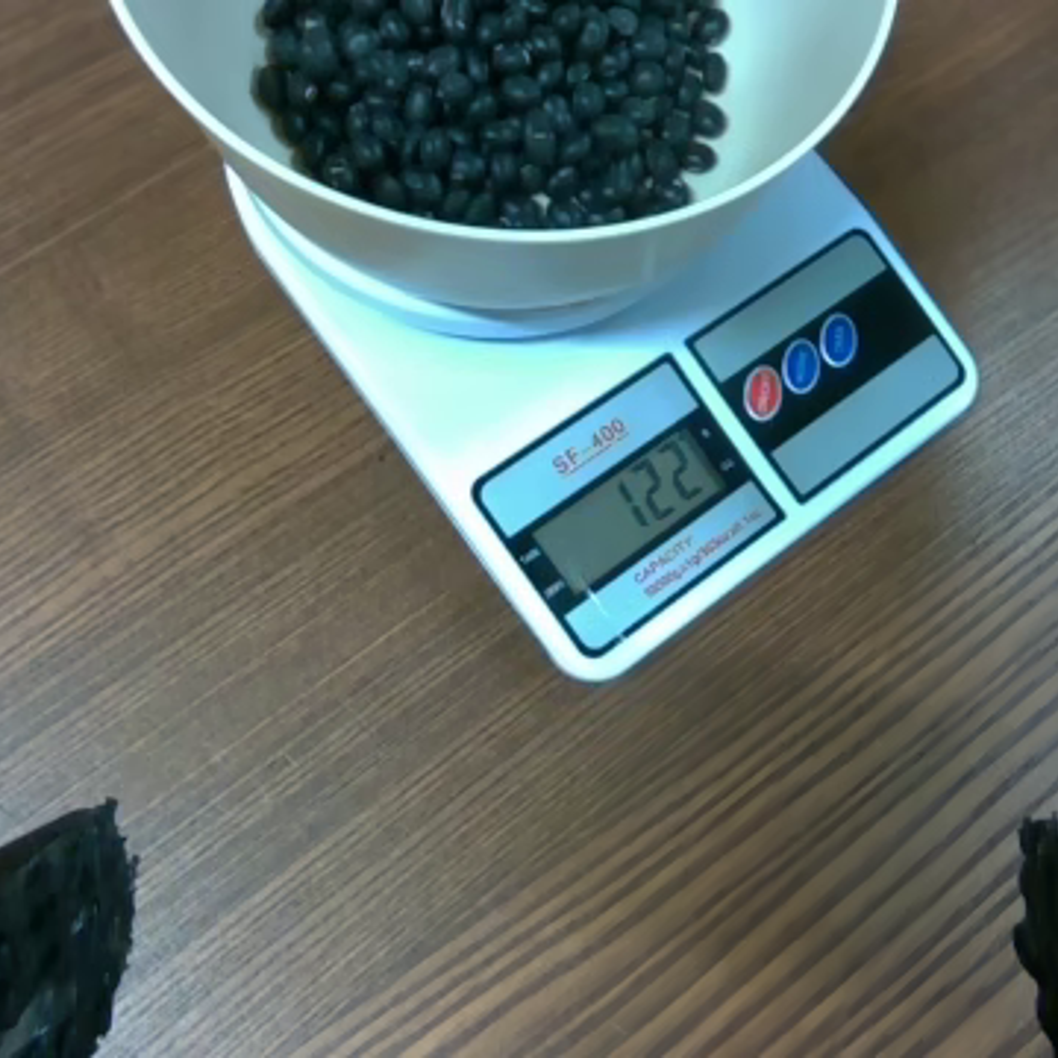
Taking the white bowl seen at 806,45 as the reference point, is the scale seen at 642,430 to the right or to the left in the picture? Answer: left
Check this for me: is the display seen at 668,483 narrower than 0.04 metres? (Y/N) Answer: Y
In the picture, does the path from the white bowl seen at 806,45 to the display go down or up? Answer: down
